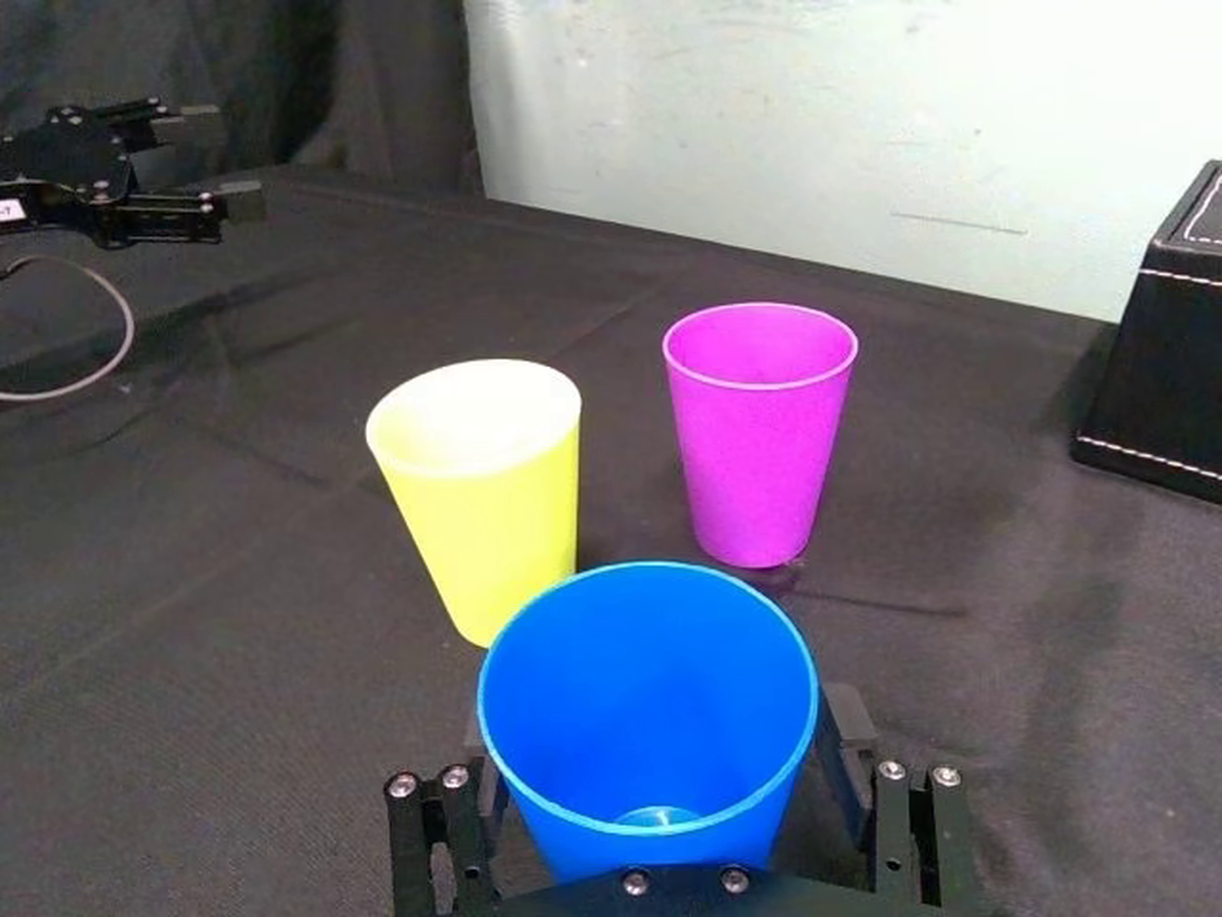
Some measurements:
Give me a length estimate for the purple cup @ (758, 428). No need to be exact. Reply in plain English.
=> It's about 4 in long.
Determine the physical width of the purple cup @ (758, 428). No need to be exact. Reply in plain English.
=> 2 in or so.
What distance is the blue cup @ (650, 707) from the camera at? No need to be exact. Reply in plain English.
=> Approximately 7 in.
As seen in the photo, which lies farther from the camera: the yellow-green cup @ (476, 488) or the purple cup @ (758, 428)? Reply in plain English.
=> The purple cup is more distant.
